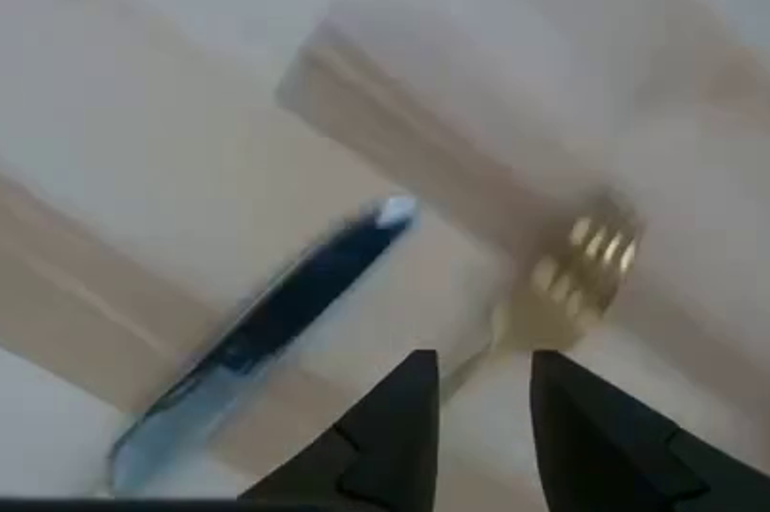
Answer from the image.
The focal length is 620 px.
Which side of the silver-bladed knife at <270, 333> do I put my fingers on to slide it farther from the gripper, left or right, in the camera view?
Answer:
right
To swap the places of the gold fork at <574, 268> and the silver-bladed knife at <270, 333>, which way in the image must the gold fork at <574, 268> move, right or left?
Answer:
left
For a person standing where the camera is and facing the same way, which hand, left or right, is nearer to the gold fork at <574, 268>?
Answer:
right
